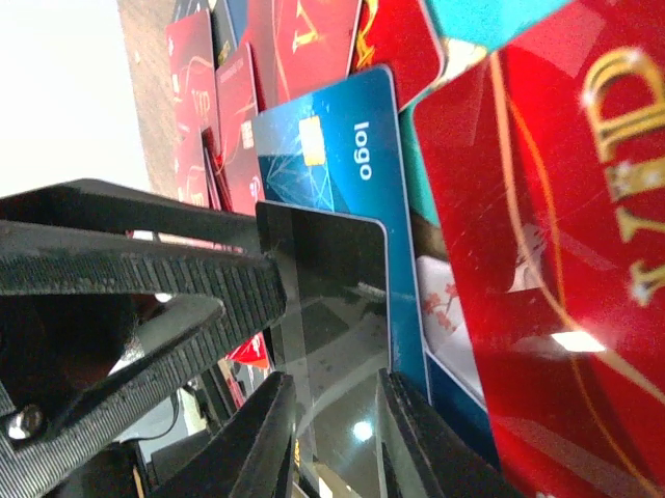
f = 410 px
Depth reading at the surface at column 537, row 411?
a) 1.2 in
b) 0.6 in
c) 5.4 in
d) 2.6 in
d

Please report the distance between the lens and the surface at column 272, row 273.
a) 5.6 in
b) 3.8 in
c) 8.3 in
b

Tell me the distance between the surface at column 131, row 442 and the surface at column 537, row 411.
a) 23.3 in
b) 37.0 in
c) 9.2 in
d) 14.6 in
d

